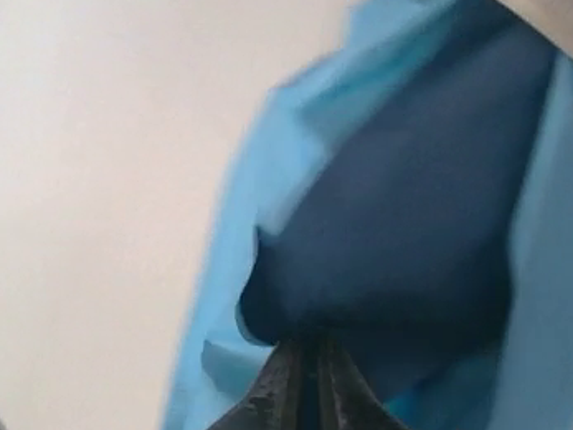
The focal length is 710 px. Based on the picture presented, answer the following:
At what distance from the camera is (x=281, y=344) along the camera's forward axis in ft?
0.435

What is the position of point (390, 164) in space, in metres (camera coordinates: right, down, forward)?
(0.018, -0.009, 0.125)

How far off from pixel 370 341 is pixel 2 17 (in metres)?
0.281

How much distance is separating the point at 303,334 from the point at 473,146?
46mm

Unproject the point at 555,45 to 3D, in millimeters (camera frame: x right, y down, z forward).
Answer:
(46, -29, 123)

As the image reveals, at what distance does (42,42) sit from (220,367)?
229 mm

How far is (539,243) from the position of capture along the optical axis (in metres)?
0.124

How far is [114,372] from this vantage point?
0.944 feet

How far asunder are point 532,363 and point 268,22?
5.95 inches

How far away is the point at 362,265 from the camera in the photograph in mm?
126

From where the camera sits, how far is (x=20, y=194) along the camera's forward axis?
33.1 cm

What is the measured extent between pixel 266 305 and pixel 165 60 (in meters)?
0.164

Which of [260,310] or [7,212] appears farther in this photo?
[7,212]

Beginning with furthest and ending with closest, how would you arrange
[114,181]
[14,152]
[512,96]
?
[14,152] > [114,181] > [512,96]

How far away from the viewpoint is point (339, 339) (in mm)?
132

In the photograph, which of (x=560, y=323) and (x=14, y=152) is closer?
(x=560, y=323)

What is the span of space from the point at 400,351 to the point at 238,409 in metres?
0.041

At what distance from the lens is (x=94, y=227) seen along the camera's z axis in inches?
11.69

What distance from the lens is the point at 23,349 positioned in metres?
0.329

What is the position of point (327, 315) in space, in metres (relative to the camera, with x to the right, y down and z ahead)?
(0.008, 0.018, 0.129)

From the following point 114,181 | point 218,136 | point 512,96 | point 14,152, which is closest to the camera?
point 512,96

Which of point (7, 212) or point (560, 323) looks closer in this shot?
point (560, 323)

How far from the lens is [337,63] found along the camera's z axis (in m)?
0.136
